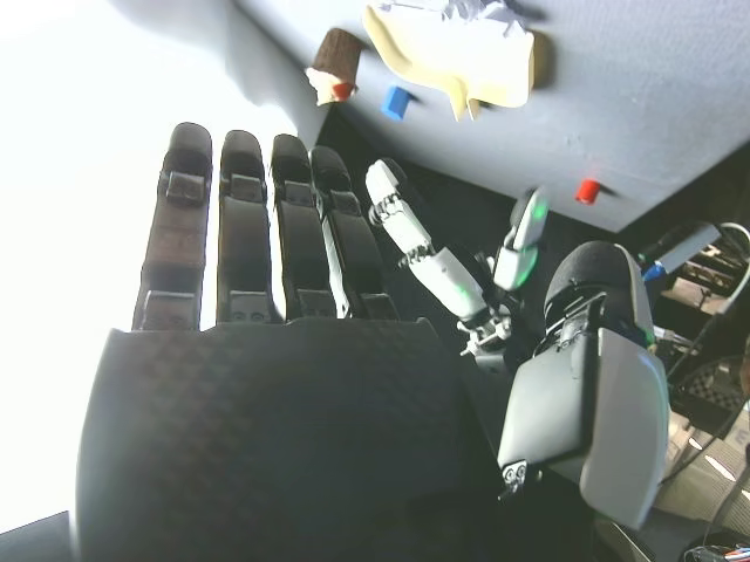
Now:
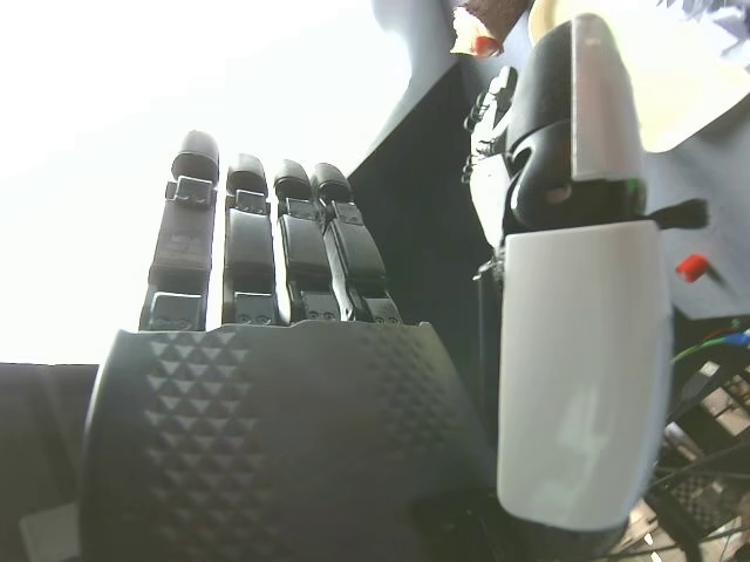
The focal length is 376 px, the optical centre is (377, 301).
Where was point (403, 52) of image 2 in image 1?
[282, 116]
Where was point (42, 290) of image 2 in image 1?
[46, 440]
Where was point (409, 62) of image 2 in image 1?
[291, 122]
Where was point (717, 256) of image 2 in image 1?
[601, 176]
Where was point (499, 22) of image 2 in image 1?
[345, 68]
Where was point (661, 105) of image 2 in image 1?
[492, 83]
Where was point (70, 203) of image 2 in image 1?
[45, 351]
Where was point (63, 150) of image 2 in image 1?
[25, 307]
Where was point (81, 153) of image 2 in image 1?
[41, 304]
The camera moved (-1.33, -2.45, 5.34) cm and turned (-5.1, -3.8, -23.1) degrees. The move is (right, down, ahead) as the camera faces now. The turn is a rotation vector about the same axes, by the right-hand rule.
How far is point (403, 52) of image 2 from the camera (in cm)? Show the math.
In image 1: (282, 116)
Lens distortion: too large to triangulate
Depth ≈ 52.8 cm
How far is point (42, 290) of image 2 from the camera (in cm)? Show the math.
In image 1: (46, 440)
Lens distortion: too large to triangulate
Depth ≈ 45.2 cm
